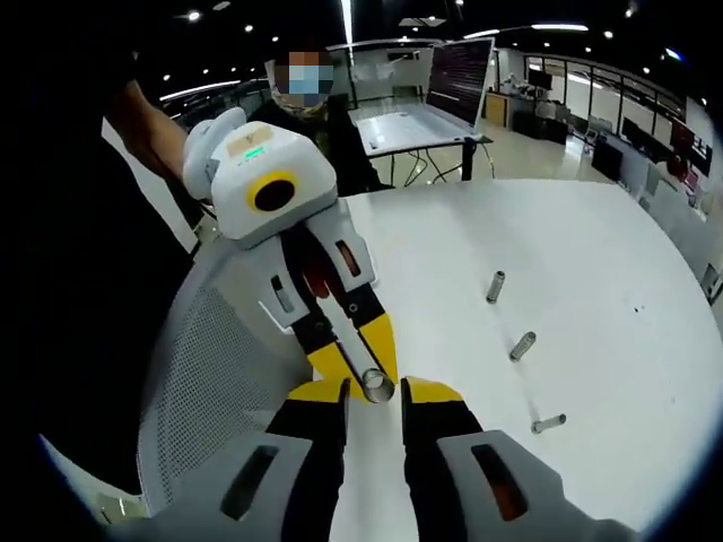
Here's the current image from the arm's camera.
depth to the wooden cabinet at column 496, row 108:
342 centimeters.
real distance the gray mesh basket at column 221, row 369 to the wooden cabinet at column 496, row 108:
542 centimeters.
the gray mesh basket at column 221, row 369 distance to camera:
23 centimeters.
